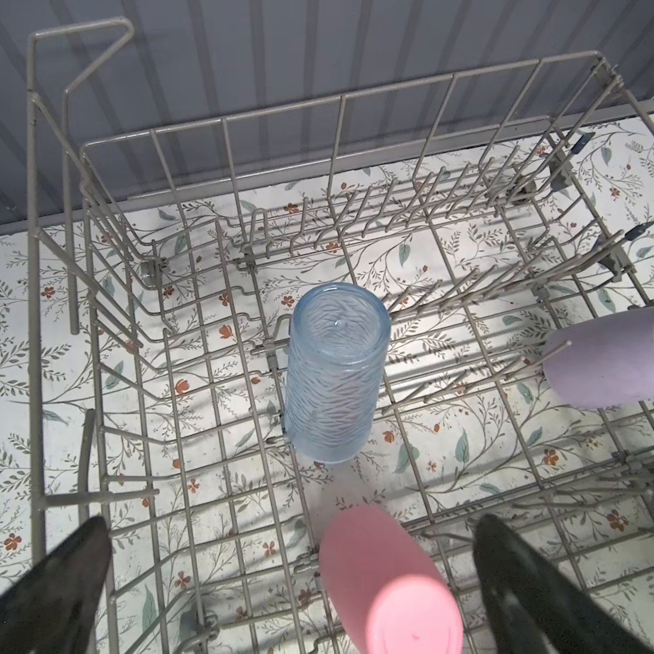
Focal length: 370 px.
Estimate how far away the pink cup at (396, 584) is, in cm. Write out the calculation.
Actual size ≈ 6.9 cm
Endpoints: (338, 612), (435, 566)
Size in the image = √((435 − 338)² + (612 − 566)²) = 107 px
Depth = focal length × actual size ÷ size in the image = 370 × 6.9 ÷ 107 = 23.9 cm
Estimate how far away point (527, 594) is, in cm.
7.3
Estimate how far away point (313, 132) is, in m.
0.489
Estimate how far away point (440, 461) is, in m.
0.377
